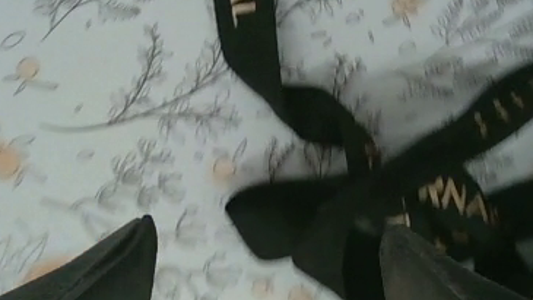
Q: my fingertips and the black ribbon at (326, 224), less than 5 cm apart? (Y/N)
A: N
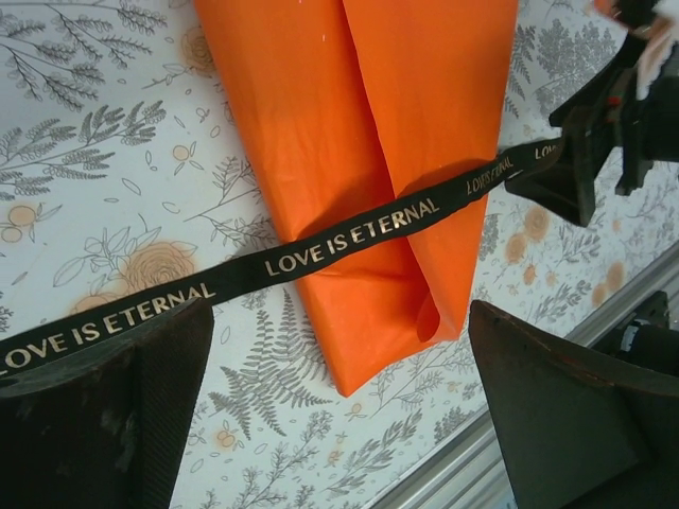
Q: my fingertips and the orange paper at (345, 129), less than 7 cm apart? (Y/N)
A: N
